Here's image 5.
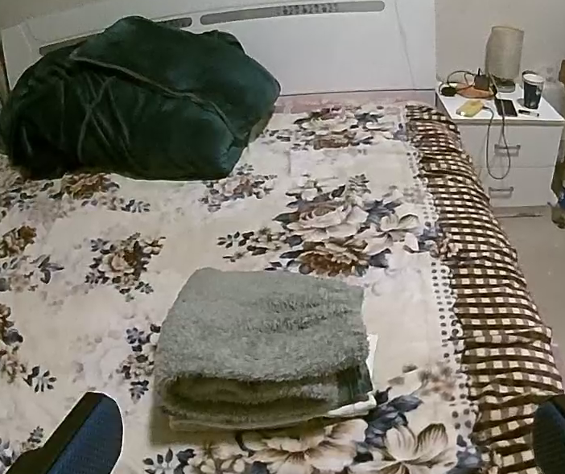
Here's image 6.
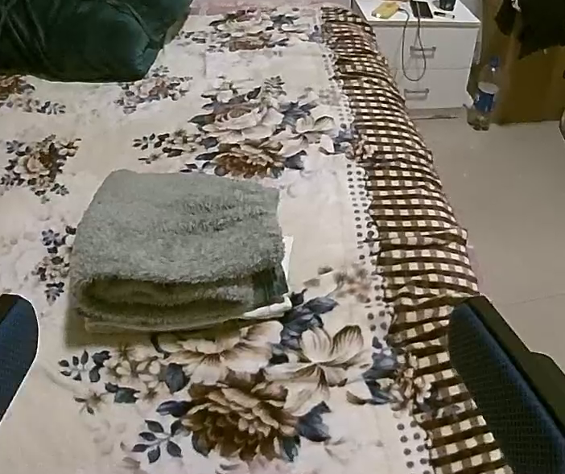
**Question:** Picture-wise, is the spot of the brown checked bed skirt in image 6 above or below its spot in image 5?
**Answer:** above

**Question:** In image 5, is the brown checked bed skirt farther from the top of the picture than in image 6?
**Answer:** yes

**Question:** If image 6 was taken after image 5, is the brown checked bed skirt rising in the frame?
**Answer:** yes

